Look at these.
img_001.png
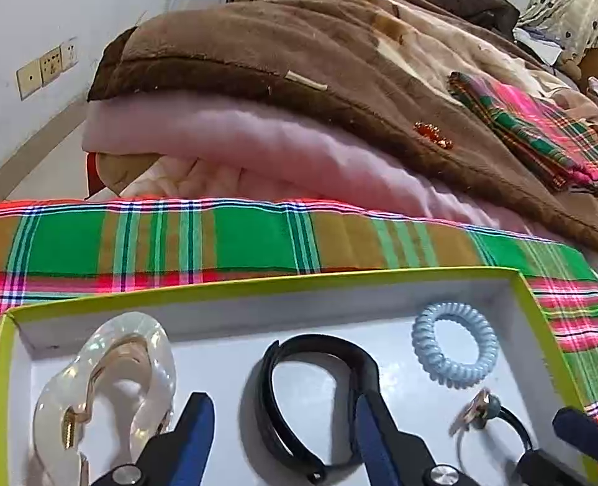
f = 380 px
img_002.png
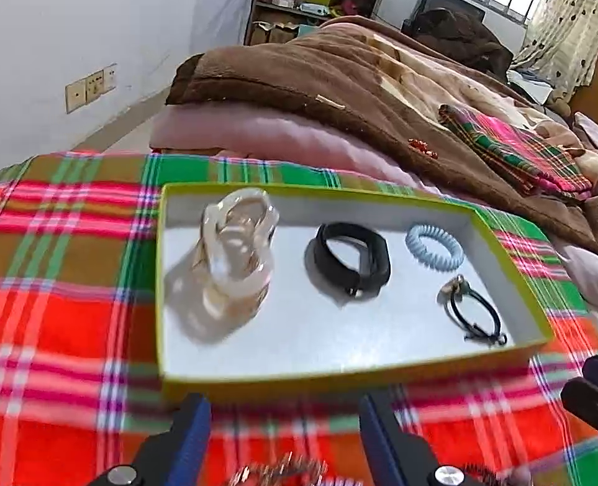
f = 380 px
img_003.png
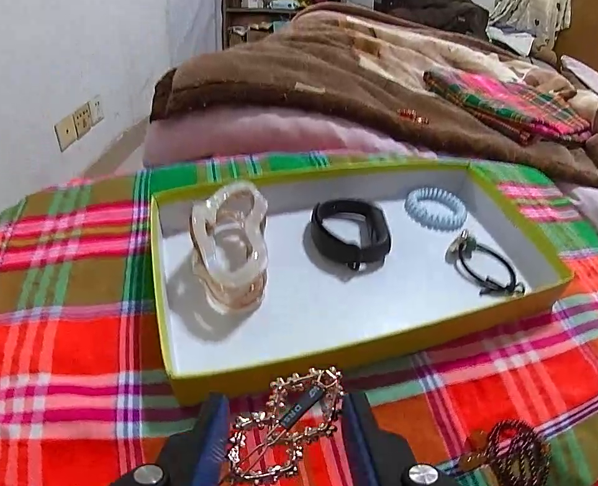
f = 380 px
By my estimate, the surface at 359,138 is 48.5 cm from the camera.
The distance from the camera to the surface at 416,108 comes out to 60.5 cm.
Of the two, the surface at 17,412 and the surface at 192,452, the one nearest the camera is the surface at 192,452.
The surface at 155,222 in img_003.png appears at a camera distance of 24.6 cm.
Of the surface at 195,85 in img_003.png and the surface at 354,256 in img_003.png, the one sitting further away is the surface at 195,85 in img_003.png.
